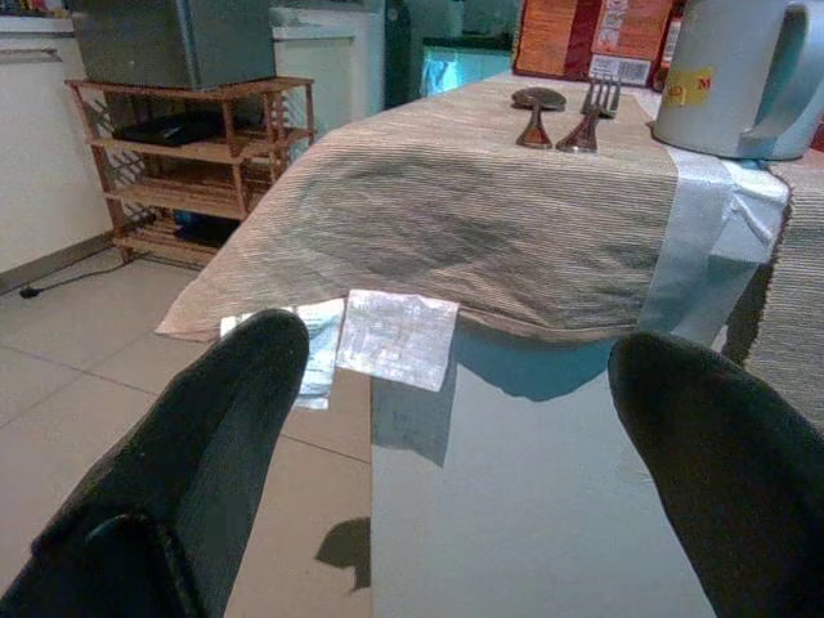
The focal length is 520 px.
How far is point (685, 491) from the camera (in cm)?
8.1
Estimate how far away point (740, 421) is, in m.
0.070
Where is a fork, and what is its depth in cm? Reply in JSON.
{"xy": [596, 108], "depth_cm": 37.7}
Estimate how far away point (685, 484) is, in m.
0.081
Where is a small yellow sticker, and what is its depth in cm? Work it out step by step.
Position in the image: (688, 89)
Endpoints: (688, 71), (688, 106)
Apparent size = 106 - 71 = 35 px
True size: about 1.8 cm
Depth = focal length * true size / apparent size = 520 * 1.8 / 35 = 26.7 cm
